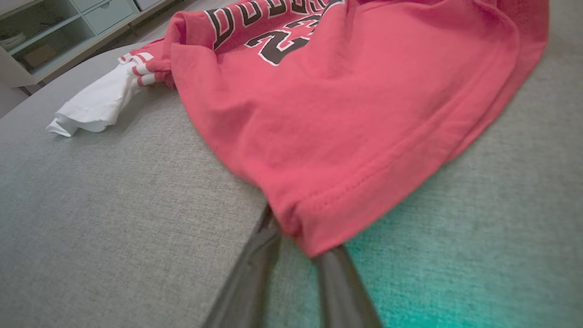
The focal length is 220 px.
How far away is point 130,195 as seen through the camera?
13.4 cm

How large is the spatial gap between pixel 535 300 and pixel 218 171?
0.14 metres

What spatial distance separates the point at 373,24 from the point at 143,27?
280.1 centimetres

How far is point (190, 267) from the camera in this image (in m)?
0.10

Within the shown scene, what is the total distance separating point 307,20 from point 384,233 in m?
0.23

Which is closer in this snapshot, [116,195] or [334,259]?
[334,259]

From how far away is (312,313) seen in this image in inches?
3.15

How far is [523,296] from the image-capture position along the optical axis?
0.224ft

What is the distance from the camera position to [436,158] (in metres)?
0.09

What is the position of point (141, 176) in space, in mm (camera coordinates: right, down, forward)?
(-95, -4, 141)

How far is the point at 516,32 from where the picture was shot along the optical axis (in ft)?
0.40

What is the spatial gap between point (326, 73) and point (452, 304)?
0.12 metres

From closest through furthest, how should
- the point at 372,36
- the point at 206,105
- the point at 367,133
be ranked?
the point at 367,133, the point at 206,105, the point at 372,36

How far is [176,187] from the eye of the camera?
0.13 metres

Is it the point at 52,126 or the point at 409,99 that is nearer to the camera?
the point at 409,99

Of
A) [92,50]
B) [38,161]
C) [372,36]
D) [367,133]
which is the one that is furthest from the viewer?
[92,50]

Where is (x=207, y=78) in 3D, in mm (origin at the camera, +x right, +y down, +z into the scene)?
(-52, -65, 139)

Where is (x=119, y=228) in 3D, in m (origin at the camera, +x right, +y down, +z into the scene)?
(-0.096, 0.026, 0.123)

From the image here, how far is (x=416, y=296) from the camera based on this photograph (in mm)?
75

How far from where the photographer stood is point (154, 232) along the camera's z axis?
4.56 inches

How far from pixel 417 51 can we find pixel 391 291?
0.13 metres

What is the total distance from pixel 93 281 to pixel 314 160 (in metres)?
0.13

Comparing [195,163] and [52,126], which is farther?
[52,126]
